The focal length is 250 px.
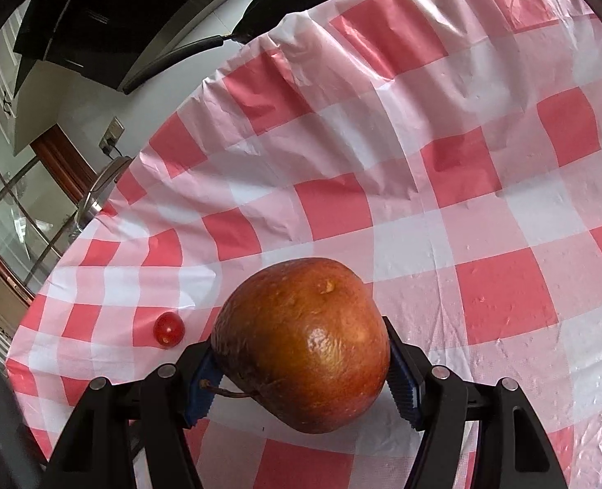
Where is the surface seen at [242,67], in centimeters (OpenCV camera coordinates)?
(-4.1, -12.3, 14.1)

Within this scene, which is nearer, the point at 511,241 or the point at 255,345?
the point at 255,345

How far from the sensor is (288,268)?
0.087m

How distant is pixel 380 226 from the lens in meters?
0.200

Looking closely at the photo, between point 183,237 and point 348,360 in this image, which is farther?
point 183,237

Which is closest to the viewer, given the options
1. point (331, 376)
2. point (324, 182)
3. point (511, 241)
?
point (331, 376)

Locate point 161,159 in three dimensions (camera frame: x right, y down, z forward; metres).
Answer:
(-0.139, -0.086, 0.217)

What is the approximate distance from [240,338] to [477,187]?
19.1cm

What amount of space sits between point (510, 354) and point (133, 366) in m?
0.360

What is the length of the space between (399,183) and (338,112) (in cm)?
7.5

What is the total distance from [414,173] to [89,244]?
42.1 centimetres

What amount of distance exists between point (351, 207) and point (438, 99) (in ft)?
0.380

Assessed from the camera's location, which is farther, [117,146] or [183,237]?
[117,146]

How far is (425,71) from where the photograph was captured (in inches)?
4.69

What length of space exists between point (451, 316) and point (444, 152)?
119 millimetres

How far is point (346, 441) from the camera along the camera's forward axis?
0.098m

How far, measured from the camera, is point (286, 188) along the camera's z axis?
219 millimetres

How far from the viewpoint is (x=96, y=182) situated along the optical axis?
26.67 inches

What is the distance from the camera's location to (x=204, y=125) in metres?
0.180

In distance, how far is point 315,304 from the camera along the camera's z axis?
0.076m

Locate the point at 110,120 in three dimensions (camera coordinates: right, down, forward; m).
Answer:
(-0.886, -0.592, 0.827)

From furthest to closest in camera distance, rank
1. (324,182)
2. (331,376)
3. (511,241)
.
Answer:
(324,182)
(511,241)
(331,376)

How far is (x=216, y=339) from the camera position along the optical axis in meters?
0.088
